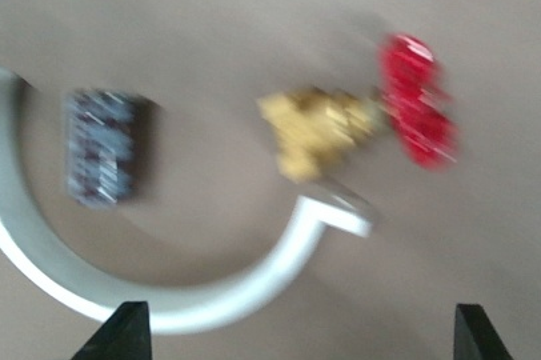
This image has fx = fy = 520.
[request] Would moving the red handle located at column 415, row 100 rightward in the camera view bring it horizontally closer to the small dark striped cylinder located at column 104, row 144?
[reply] No.
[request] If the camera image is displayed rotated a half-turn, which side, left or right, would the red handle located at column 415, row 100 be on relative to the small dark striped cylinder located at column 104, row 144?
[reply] Left.
